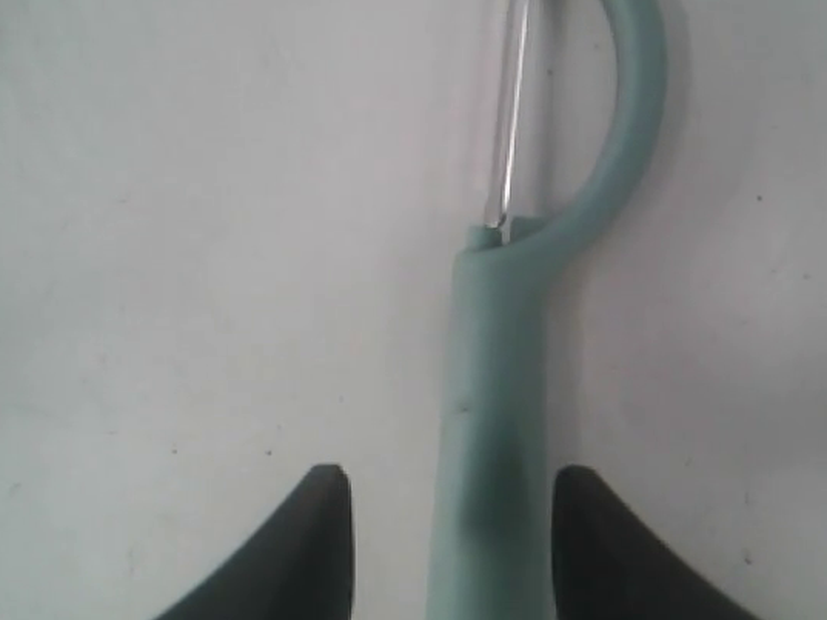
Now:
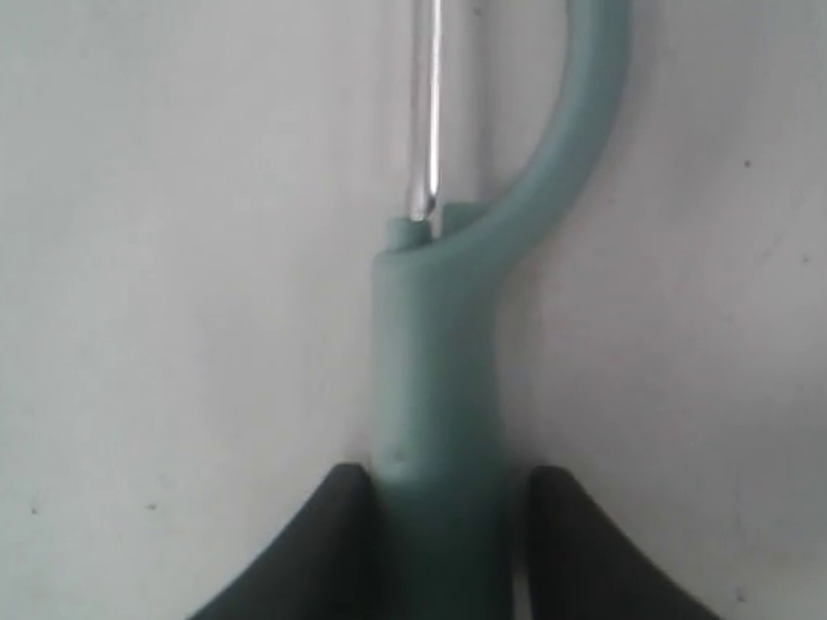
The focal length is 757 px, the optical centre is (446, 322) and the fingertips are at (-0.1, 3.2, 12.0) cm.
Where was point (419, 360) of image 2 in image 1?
[487, 339]
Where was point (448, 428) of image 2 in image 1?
[506, 395]
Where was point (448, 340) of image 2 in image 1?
[511, 323]
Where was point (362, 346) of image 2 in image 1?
[439, 333]
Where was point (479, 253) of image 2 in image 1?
[539, 255]
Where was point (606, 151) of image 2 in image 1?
[642, 185]
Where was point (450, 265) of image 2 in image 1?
[516, 263]
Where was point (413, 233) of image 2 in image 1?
[488, 237]
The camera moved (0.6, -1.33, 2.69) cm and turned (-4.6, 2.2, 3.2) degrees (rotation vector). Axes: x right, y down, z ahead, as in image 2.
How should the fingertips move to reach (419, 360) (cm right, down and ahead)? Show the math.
In image 1: (487, 339)
Lens distortion: small
With the camera's turn undone = (487, 339) rotated by (4.6, -2.2, -3.2) degrees = (457, 277)
Parallax in y = 277 − 360 = -83 px
Pixels from centre = 277 − 322 = -45 px
Depth = (focal length × move down − pixels from centre × move ahead) / parallax = (757 × (-1.33) − (-45) × 2.69) / (-83) = (-1006.81 − (-121.05)) / (-83) = -885.76 / (-83) = 10.7 cm
Right of the camera = (x − centre x) × depth / focal length = (419 − 446) × 10.7 / 757 = -0.4 cm
Down from the camera = (y − centre y) × depth / focal length = (360 − 322) × 10.7 / 757 = 0.5 cm
Offset = (right, down, depth) − fingertips = (-0.4, 0.5, 10.7) − (-0.1, 3.2, 12.0) = (-0.3, -2.7, -1.3) cm
Is that point where the fingertips would close? no
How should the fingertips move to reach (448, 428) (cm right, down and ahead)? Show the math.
In image 1: (506, 395)
Lens distortion: small
With the camera's turn undone = (506, 395) rotated by (4.6, -2.2, -3.2) degrees = (479, 331)
Parallax in y = 331 − 428 = -97 px
Pixels from centre = 331 − 322 = 9 px
Depth = (focal length × move down − pixels from centre × move ahead) / parallax = (757 × (-1.33) − 9 × 2.69) / (-97) = (-1006.81 − 24.21) / (-97) = -1031.02 / (-97) = 10.6 cm
Right of the camera = (x − centre x) × depth / focal length = (448 − 446) × 10.6 / 757 = 0.0 cm
Down from the camera = (y − centre y) × depth / focal length = (428 − 322) × 10.6 / 757 = 1.5 cm
Offset = (right, down, depth) − fingertips = (0.0, 1.5, 10.6) − (-0.1, 3.2, 12.0) = (0.1, -1.7, -1.4) cm
Is that point where the fingertips would close? no
